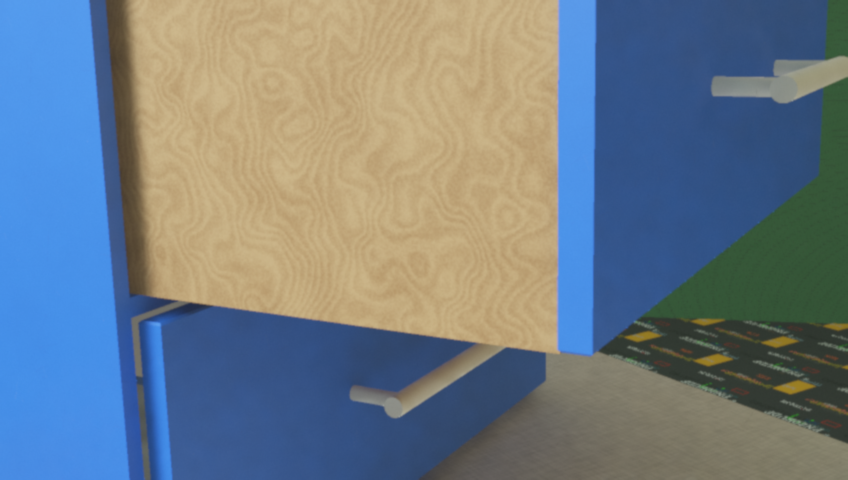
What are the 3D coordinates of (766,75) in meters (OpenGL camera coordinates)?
(0.168, 0.080, -0.546)

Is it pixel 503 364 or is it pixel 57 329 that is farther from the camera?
pixel 503 364

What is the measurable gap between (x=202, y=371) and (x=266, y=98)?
0.439 feet

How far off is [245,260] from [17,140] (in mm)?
111

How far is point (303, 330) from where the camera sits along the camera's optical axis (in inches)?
21.22

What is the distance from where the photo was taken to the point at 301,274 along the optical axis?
1.353 ft

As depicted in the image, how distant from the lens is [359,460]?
0.595m

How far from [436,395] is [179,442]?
23.0cm

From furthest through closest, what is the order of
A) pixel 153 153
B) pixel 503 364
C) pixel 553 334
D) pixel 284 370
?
pixel 503 364
pixel 284 370
pixel 153 153
pixel 553 334

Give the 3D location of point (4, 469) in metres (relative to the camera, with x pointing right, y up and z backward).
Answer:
(-0.186, -0.102, -0.496)

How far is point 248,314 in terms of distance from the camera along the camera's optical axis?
500 millimetres

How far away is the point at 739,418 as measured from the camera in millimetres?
765

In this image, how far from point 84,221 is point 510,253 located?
0.179 m

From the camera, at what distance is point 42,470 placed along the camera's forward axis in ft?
1.586

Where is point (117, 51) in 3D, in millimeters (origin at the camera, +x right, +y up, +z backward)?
(-119, 73, -435)

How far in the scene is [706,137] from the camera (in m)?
0.458

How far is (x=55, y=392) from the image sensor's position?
0.469m

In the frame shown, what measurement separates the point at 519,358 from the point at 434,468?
0.376 feet

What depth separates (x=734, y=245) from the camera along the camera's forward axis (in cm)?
363.3

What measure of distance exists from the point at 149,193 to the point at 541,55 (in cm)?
17.6

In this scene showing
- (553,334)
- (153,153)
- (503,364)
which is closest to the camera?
(553,334)

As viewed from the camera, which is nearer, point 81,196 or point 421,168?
point 421,168
